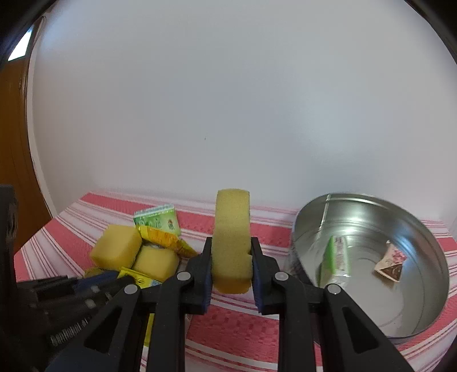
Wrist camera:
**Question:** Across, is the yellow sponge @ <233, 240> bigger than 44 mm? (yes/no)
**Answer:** no

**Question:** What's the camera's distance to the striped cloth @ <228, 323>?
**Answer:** Its depth is about 14.4 cm.

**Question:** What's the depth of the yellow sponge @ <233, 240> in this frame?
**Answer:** It's roughly 10.1 cm from the lens.

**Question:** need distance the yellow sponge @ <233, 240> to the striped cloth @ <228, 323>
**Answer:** I get 10.8 cm.

